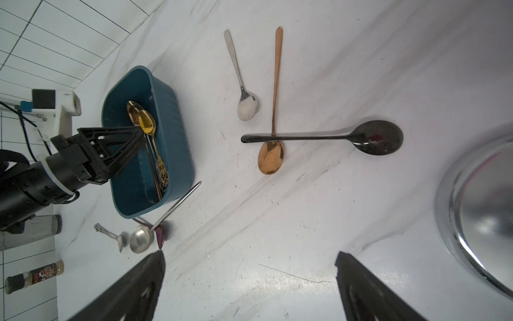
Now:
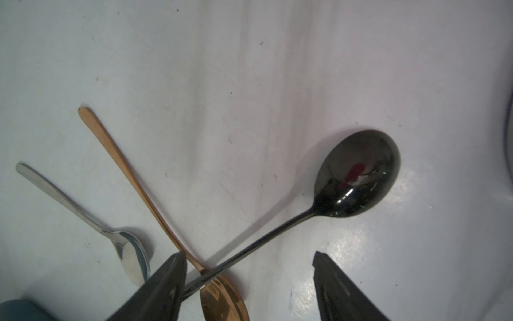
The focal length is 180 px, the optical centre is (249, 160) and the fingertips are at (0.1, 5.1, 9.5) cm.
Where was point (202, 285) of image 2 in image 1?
[270, 139]
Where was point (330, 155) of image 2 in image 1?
[371, 123]
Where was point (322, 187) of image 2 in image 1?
[357, 133]
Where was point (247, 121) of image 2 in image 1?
[348, 86]
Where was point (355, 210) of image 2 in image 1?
[364, 152]
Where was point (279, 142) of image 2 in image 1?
[354, 104]
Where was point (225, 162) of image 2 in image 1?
[323, 96]
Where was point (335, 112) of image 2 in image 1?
[389, 109]
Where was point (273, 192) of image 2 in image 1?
[333, 124]
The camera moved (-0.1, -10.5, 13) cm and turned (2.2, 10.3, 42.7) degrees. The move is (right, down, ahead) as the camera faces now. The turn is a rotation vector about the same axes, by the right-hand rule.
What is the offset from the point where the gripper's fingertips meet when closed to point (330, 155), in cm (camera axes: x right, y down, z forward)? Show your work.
Match in image 1: (371, 123)
Lens distortion: small
Corrected for the turn = (371, 123) rotated by (-2.2, -10.3, -42.7) degrees = (282, 77)
Shift in y = 77 - 155 = -78 px
Pixels from centre = 77 - 160 = -83 px
Depth = (focal length × move down - pixels from centre × move ahead) / shift = (180 × (-10.5) - (-83) × 13) / (-78) = (-1890 - (-1079)) / (-78) = -811 / (-78) = 10.4 cm
Right of the camera = (x - centre x) × depth / focal length = (330 - 249) × 10.4 / 180 = 4.7 cm
Down from the camera = (y - centre y) × depth / focal length = (155 - 160) × 10.4 / 180 = -0.3 cm
From the fingertips = (right, down, depth) - fingertips = (4.7, -0.3, 10.4) - (0.1, 5.1, 9.5) = (4.6, -5.4, 0.9) cm
Between the fingers? no
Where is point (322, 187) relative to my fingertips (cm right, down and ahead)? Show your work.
Match in image 1: (357, 133)
Lens distortion: small
Corrected for the turn = (357, 133) rotated by (-2.2, -10.3, -42.7) degrees = (279, 91)
Shift in y = 91 - 187 = -96 px
Pixels from centre = 91 - 160 = -69 px
Depth = (focal length × move down - pixels from centre × move ahead) / shift = (180 × (-10.5) - (-69) × 13) / (-96) = (-1890 - (-897)) / (-96) = -993 / (-96) = 10.3 cm
Right of the camera = (x - centre x) × depth / focal length = (322 - 249) × 10.3 / 180 = 4.2 cm
Down from the camera = (y - centre y) × depth / focal length = (187 - 160) × 10.3 / 180 = 1.5 cm
From the fingertips = (right, down, depth) - fingertips = (4.2, 1.5, 10.3) - (0.1, 5.1, 9.5) = (4.1, -3.6, 0.8) cm
Between the fingers? no
